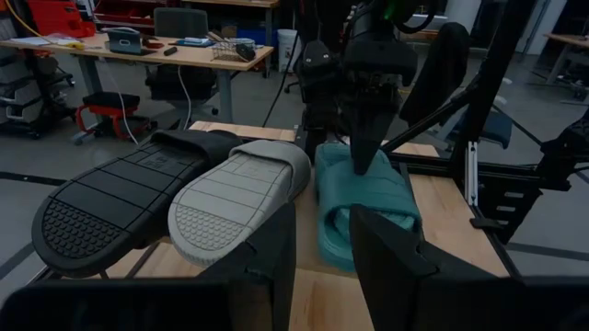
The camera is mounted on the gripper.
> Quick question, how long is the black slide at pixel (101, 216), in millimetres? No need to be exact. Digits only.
256
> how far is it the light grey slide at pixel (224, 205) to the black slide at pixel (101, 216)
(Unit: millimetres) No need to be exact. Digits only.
113
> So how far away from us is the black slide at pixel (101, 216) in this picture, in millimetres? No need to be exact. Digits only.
279
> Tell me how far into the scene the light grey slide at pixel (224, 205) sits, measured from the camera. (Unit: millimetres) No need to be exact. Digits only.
309
